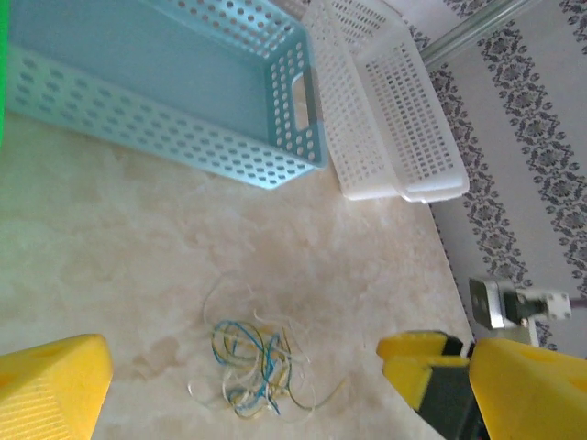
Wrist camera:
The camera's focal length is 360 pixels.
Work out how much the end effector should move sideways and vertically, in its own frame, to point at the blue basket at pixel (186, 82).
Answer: Left 11.6 cm and up 3.8 cm.
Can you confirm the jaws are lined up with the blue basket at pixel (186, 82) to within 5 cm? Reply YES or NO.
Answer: NO.
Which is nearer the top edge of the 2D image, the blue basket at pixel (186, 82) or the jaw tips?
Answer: The blue basket at pixel (186, 82).
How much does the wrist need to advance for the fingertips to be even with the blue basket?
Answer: 35.8 cm.
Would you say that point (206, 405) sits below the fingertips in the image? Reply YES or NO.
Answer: YES.
